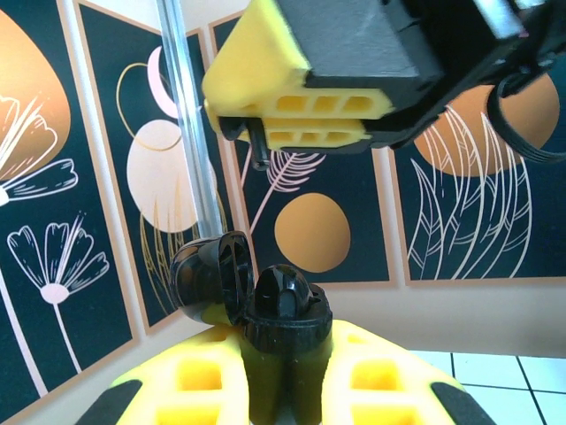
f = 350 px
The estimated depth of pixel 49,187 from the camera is 53.5 centimetres.
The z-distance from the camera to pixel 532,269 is 62.3 centimetres.
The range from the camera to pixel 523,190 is 60.8 centimetres.
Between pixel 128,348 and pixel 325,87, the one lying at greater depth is pixel 128,348.
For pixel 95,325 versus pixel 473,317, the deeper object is pixel 473,317.
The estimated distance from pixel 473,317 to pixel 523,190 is 25.5 centimetres.
